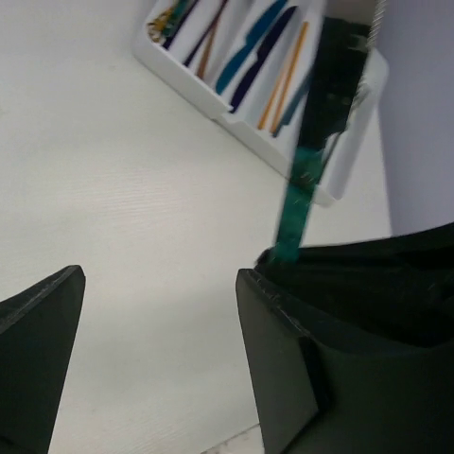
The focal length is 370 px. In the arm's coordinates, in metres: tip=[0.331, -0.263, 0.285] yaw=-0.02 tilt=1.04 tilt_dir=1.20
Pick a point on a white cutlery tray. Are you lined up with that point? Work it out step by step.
White cutlery tray: at (254, 142)
Where the gripper would land if lowered straight down: (39, 261)
Gap right in the image ≈ 0.261 m
Gap up in the image ≈ 0.154 m
Image right, in the arm's axes = (cos(yaw), sin(yaw)) = (cos(-0.02), sin(-0.02)) = (1.000, -0.020)
Image up, in the arm's axes = (-sin(yaw), cos(yaw)) = (0.020, 1.000)
Move = gap right × image right + gap up × image up = 0.261 × (1.000, -0.020) + 0.154 × (0.020, 1.000) = (0.264, 0.149) m
New position = tip + move = (0.331, -0.263) + (0.264, 0.149) = (0.595, -0.114) m
Distance to move = √(0.264² + 0.149²) = 0.303 m
Lined up (within 0.02 m)? 0.303 ≥ 0.02, so no
